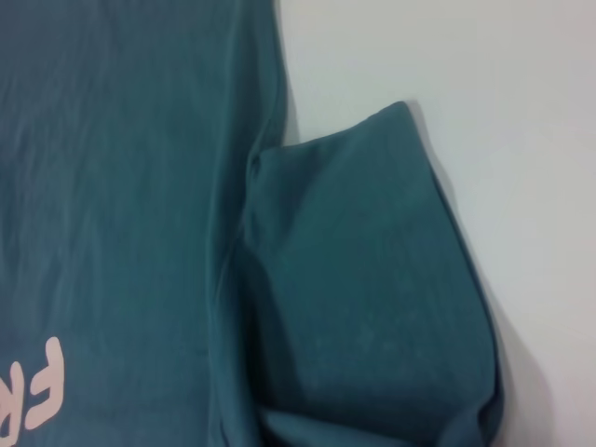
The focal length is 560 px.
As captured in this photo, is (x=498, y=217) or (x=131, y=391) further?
(x=131, y=391)

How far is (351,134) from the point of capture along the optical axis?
0.873 feet

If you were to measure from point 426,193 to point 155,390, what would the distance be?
0.529ft

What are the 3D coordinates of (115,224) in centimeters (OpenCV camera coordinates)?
(-11.5, 0.0, 34.6)

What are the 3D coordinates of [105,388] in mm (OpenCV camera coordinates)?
(-104, 86, 300)

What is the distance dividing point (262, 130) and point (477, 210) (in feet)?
0.408

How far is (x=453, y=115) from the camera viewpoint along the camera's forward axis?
24.2cm

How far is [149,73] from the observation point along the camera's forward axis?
387 mm

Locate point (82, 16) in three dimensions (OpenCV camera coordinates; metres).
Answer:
(-0.183, -0.174, 0.472)

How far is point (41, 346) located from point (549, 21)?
32.3 cm

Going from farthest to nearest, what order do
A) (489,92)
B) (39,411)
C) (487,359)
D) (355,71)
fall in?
(39,411) → (355,71) → (489,92) → (487,359)

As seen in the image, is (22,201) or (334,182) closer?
(334,182)

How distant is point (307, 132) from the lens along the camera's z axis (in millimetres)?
286

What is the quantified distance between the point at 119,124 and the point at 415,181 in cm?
22.9

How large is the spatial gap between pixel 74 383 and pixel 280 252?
14.7cm

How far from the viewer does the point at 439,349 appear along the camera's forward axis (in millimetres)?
210

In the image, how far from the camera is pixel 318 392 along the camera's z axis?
0.760 ft

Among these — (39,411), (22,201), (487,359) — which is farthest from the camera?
(22,201)

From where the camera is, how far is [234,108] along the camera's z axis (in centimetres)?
31.3

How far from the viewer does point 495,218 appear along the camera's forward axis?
0.710 ft

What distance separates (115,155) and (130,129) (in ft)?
0.065

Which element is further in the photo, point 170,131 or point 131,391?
point 170,131

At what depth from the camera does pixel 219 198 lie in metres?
0.285
